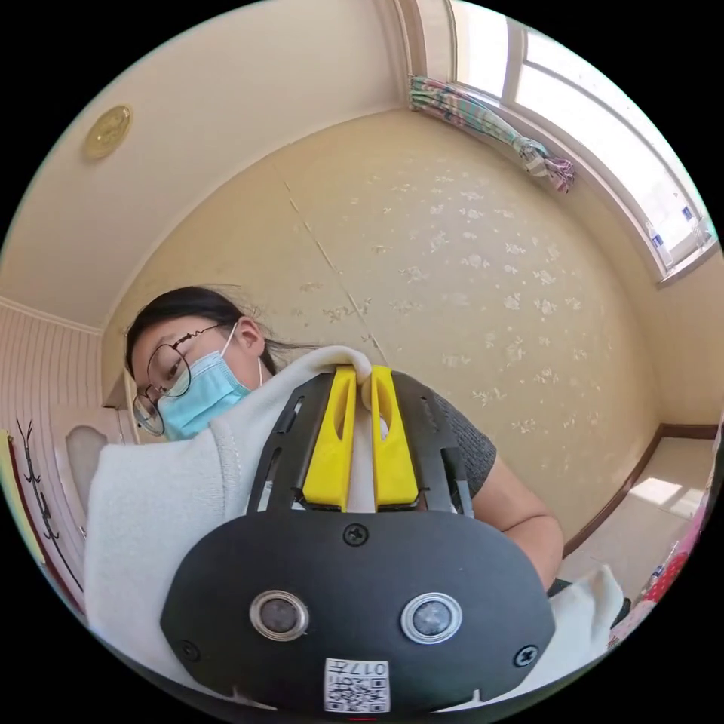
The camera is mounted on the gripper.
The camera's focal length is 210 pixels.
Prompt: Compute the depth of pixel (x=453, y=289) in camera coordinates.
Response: approximately 65.8 centimeters

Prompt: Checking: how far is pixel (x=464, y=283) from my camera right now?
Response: approximately 65.6 centimeters

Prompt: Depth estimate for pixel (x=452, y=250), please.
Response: approximately 68.7 centimeters

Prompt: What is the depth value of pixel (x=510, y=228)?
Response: approximately 66.8 centimeters

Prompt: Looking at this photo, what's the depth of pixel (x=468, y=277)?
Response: approximately 65.7 centimeters

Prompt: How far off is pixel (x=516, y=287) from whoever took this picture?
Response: approximately 61.9 centimeters

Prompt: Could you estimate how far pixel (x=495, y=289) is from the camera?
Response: approximately 63.1 centimeters

